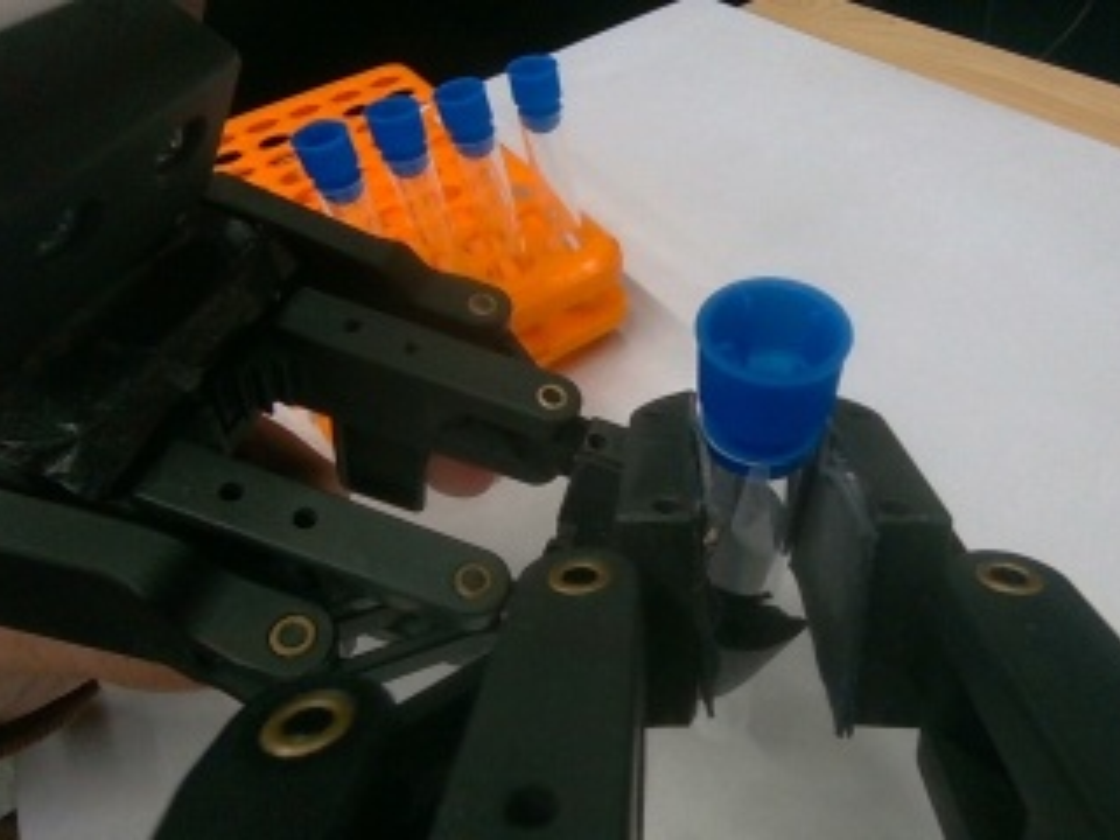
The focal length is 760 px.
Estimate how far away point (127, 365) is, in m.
0.105
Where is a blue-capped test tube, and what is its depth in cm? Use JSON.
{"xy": [533, 68], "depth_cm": 23.8}
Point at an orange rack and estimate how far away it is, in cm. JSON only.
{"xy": [565, 285], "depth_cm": 27.8}
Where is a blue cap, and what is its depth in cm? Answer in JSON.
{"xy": [771, 323], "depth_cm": 7.2}
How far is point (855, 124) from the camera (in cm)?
41.7
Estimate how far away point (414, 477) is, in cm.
15.1
